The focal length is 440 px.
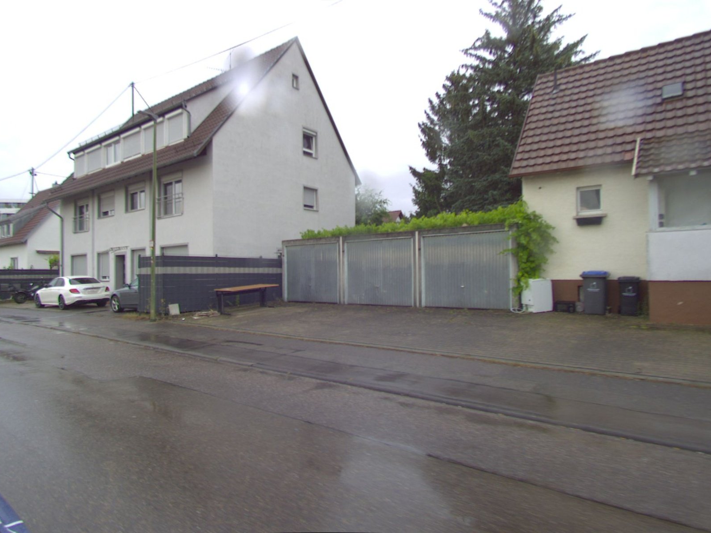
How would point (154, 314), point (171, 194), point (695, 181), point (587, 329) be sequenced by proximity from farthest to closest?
1. point (171, 194)
2. point (154, 314)
3. point (695, 181)
4. point (587, 329)

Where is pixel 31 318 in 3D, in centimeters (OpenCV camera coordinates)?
(-1268, 196, 1659)

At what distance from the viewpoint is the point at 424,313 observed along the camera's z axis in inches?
496

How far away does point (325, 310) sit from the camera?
1428cm

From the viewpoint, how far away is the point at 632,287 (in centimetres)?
1077

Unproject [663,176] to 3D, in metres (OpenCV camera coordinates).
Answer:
(6.53, -1.86, 9.85)

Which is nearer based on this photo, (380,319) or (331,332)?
(331,332)

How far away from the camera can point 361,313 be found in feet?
43.4

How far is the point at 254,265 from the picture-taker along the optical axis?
642 inches

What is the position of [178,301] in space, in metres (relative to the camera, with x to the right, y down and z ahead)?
(-5.66, 1.09, 13.85)

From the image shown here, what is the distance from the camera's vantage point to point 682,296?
9.62 meters

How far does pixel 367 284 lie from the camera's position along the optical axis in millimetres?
15097

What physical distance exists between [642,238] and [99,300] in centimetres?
2003

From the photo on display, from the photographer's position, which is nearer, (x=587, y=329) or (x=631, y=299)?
(x=587, y=329)

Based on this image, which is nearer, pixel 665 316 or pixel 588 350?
pixel 588 350

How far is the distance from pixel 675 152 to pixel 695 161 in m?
0.62

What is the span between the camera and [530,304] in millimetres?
11988

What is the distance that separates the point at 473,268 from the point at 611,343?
16.8 ft

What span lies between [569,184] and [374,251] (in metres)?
6.00

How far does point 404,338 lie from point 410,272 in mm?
5045

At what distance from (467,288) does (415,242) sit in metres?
2.16

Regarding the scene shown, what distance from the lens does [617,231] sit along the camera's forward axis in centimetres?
1139

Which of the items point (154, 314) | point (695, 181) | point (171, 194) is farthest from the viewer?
point (171, 194)
